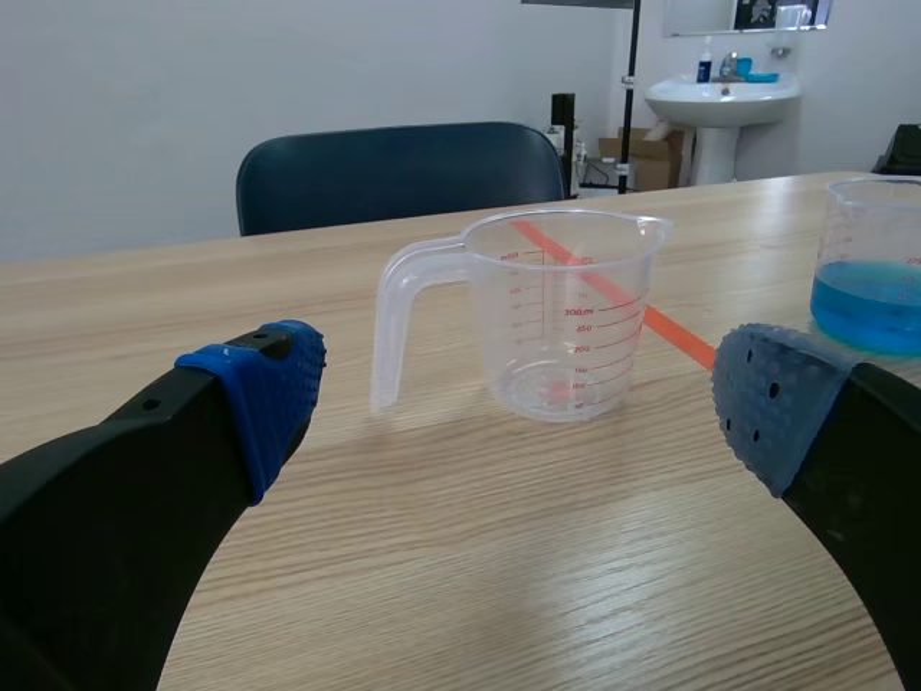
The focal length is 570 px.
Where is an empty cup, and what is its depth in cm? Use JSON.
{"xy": [556, 310], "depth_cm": 23.4}
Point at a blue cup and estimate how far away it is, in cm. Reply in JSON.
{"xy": [869, 272], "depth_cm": 30.9}
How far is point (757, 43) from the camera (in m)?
2.17
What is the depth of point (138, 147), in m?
1.66
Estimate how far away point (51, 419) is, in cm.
29.3
